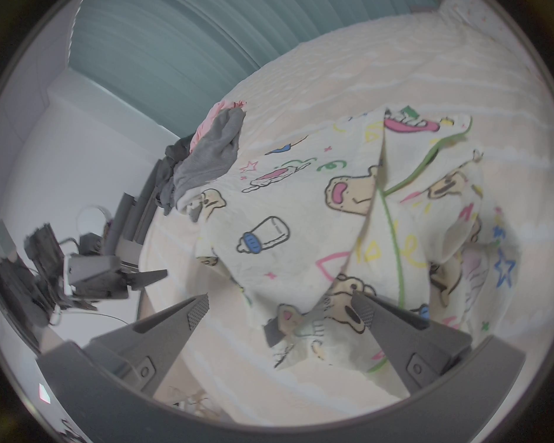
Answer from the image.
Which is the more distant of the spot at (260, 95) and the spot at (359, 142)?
the spot at (260, 95)
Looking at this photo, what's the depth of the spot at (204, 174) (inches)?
12.0 inches
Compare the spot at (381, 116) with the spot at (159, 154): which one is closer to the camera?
the spot at (381, 116)
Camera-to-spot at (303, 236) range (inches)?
3.8 inches
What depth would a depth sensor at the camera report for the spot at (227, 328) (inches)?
6.5 inches
